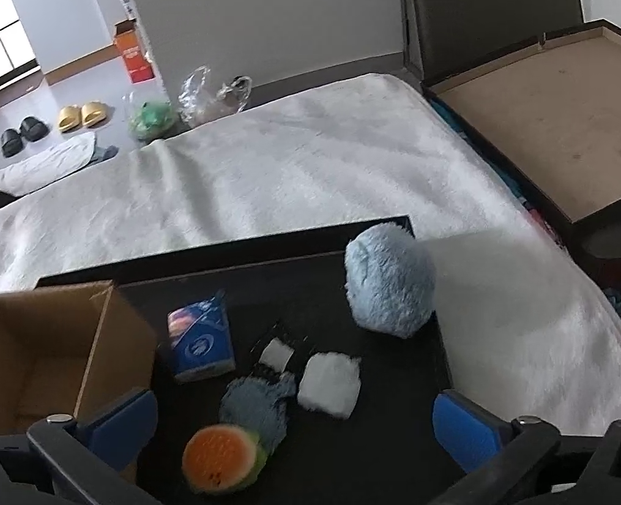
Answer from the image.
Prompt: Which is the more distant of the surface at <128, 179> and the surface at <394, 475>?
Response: The surface at <128, 179>.

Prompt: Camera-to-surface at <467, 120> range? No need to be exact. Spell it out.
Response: Fifty-five centimetres.

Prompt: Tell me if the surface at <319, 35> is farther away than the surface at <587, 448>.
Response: Yes.

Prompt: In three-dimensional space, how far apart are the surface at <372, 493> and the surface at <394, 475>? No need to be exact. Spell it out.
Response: Two centimetres.

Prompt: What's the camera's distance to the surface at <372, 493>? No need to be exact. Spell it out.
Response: Twenty-seven centimetres.

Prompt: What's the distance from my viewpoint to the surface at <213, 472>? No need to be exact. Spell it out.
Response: Twenty-six centimetres.

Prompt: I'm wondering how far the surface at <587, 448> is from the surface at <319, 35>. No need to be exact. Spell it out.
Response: One hundred fifty-six centimetres.

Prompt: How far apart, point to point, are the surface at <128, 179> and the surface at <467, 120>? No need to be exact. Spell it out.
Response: Forty-five centimetres.

